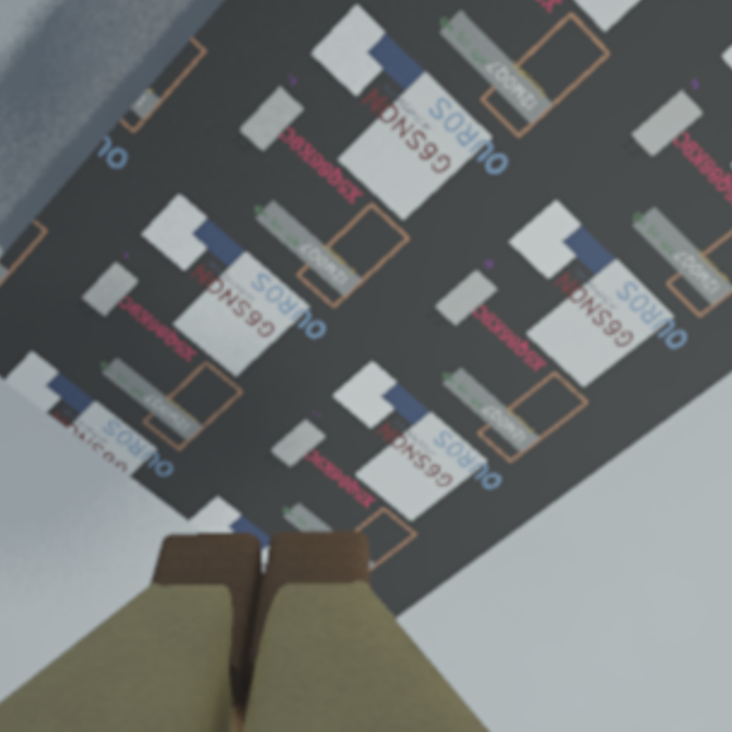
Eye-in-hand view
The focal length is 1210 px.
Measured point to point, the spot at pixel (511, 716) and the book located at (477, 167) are 17.9 cm apart.
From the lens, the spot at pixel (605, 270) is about 22.9 cm away.
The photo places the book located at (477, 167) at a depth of 22.1 cm.
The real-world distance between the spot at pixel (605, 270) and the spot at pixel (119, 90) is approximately 11.0 cm.
